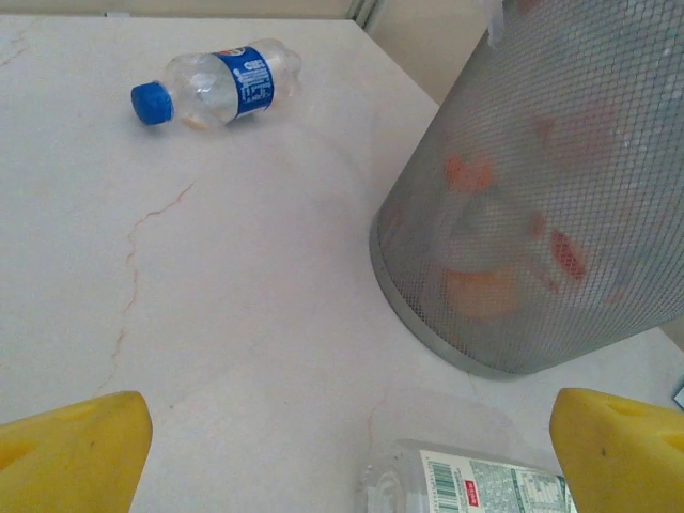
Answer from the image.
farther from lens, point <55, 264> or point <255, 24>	point <255, 24>
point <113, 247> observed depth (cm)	27.4
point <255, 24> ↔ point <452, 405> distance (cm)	48.8
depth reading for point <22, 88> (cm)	31.6
